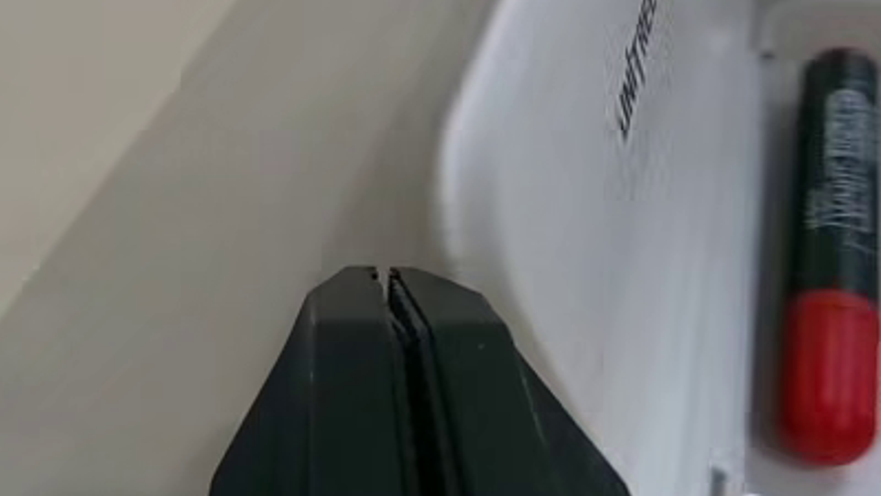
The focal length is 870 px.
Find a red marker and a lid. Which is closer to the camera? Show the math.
Red marker: at (831, 259), depth ~ 17.0 cm
Lid: at (611, 148), depth ~ 14.9 cm
Comparison: 14.9 < 17.0
Closer to the camera: lid
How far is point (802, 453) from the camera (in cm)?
15.3
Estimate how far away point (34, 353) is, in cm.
23.4
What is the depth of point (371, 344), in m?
0.073
